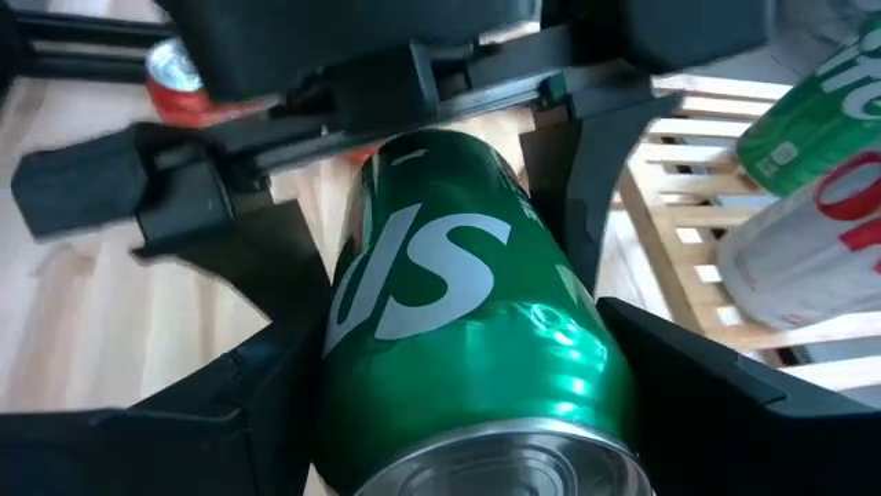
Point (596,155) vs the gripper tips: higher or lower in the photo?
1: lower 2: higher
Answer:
2
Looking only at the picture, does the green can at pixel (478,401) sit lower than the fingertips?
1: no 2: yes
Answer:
2
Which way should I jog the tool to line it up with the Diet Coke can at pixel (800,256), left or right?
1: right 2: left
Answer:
1
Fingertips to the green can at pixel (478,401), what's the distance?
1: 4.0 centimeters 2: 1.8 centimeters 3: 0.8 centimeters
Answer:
1
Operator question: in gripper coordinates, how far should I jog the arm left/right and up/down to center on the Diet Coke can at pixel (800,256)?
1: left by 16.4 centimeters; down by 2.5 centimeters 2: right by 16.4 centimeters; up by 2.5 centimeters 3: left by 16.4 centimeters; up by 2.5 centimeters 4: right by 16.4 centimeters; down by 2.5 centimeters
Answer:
4
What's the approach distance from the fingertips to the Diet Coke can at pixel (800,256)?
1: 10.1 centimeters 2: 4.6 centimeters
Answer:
1
